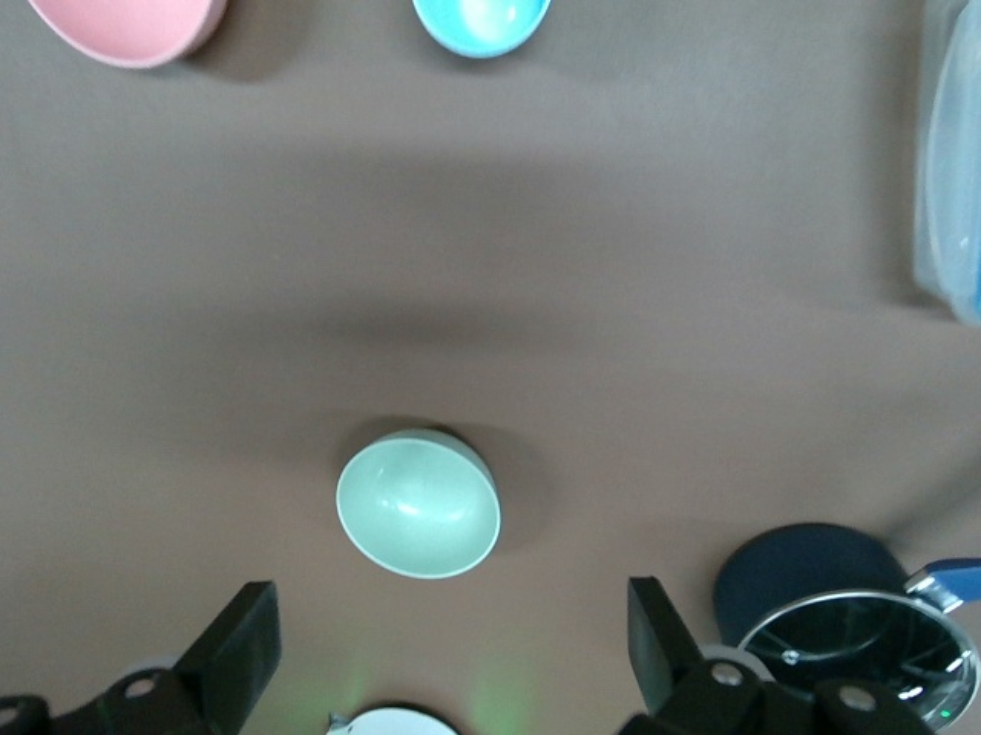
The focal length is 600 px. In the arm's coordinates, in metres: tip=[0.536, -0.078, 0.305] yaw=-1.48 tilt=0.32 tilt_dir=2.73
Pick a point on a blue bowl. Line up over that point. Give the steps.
Blue bowl: pixel (479, 29)
Spot straight below the gripper: (537, 294)
Offset right in the picture: about -0.038 m
Offset up in the picture: about 0.174 m
Picture right, in the arm's axes = (cos(yaw), sin(yaw)) = (cos(-1.48), sin(-1.48)) = (0.091, -0.996)
Picture up, in the arm's axes = (-sin(yaw), cos(yaw)) = (0.996, 0.091)
Move = offset right * picture right + offset up * picture up = -0.038 * (0.091, -0.996) + 0.174 * (0.996, 0.091) = (0.170, 0.054) m
Goal = tip + move = (0.536, -0.078) + (0.170, 0.054) = (0.706, -0.024) m
Length of the move = sqrt(0.170^2 + 0.054^2) = 0.178 m
Lined up to begin with (within 0.02 m)? 0.178 >= 0.02, so no
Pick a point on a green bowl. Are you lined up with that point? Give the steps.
Green bowl: pixel (417, 496)
Spot straight below the gripper: (537, 294)
Offset right in the picture: about -0.103 m
Offset up in the picture: about -0.185 m
Picture right, in the arm's axes = (cos(yaw), sin(yaw)) = (cos(-1.48), sin(-1.48)) = (0.091, -0.996)
Picture up, in the arm's axes = (-sin(yaw), cos(yaw)) = (0.996, 0.091)
Move = offset right * picture right + offset up * picture up = -0.103 * (0.091, -0.996) + (-0.185) * (0.996, 0.091) = (-0.194, 0.086) m
Goal = tip + move = (0.536, -0.078) + (-0.194, 0.086) = (0.342, 0.008) m
Length of the move = sqrt((-0.194)^2 + 0.086^2) = 0.212 m
Lined up (within 0.02 m)? 0.212 >= 0.02, so no
